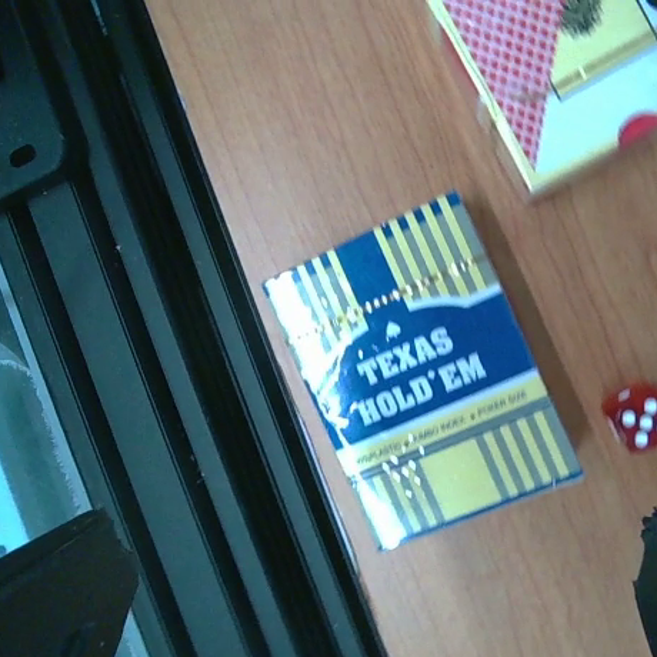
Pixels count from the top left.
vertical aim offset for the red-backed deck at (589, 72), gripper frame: 2.9 in up.
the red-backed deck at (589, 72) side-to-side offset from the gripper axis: 2.2 in right.
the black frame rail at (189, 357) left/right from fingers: 2.8 in left.
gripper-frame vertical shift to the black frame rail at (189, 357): 0.8 in down.
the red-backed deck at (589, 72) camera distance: 5.9 in.
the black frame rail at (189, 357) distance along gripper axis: 4.2 in.
